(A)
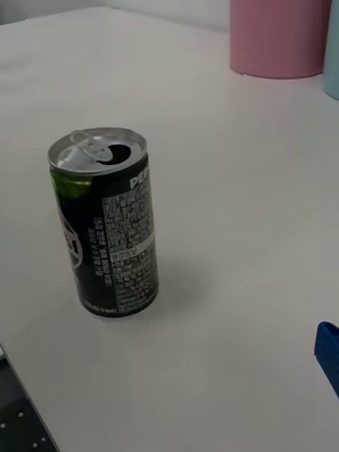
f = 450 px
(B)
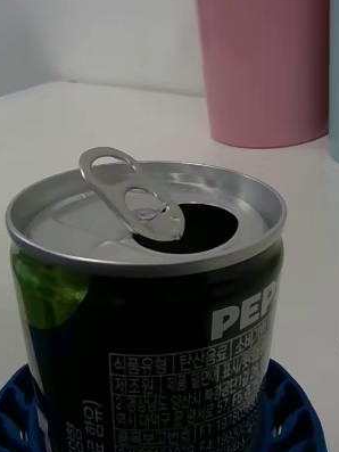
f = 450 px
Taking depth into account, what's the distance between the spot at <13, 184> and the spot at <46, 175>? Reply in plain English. Around 4.0cm, point to point.
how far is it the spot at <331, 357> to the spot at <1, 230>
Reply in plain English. I get 30.9cm.
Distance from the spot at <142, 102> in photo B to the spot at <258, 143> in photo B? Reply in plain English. approx 31.8cm
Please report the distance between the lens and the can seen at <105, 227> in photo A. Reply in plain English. Estimated at 23.0cm.
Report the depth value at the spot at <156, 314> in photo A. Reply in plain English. About 27.4cm from the camera.
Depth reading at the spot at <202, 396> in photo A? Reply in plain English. About 22.8cm.
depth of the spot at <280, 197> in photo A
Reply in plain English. Around 37.2cm.
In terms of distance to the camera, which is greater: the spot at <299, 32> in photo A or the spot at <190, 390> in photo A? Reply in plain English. I think the spot at <299, 32> in photo A.
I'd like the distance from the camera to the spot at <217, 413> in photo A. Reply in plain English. Roughly 22.0cm from the viewpoint.
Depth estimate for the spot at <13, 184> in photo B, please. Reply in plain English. It's roughly 51.5cm from the lens.
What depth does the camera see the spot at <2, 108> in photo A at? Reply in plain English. 57.3cm or so.
